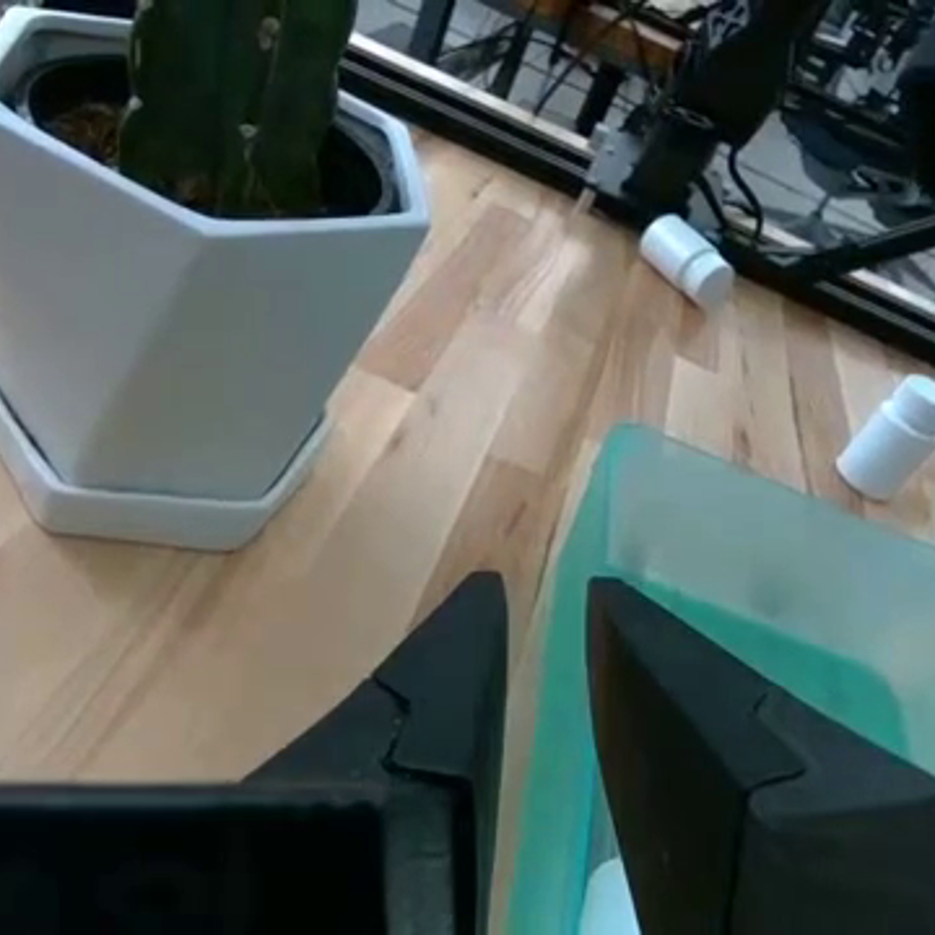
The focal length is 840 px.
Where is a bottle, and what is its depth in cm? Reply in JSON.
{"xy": [907, 427], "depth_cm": 47.8}
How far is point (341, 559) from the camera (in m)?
0.328
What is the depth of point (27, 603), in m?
0.268
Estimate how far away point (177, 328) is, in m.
0.232
